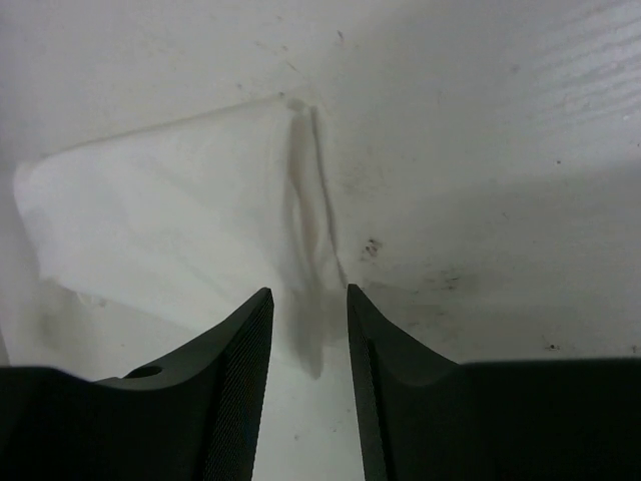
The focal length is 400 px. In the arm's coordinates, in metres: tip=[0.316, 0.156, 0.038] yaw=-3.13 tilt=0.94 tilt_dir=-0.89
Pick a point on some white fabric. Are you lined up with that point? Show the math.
White fabric: at (167, 220)
Going straight down, the gripper lands at: (342, 282)
Offset right in the image ≈ -0.132 m
Offset up in the image ≈ 0.018 m
Image right, in the arm's axes = (cos(yaw), sin(yaw)) = (cos(-3.13), sin(-3.13)) = (-1.000, -0.012)
Image up, in the arm's axes = (-sin(yaw), cos(yaw)) = (0.012, -1.000)
Move = offset right × image right + offset up × image up = -0.132 × (-1.000, -0.012) + 0.018 × (0.012, -1.000) = (0.132, -0.016) m
Goal = tip + move = (0.316, 0.156) + (0.132, -0.016) = (0.448, 0.140) m
Distance to move = √(0.132² + (-0.016)²) = 0.133 m
Lined up (within 0.02 m)? 0.133 ≥ 0.02, so no
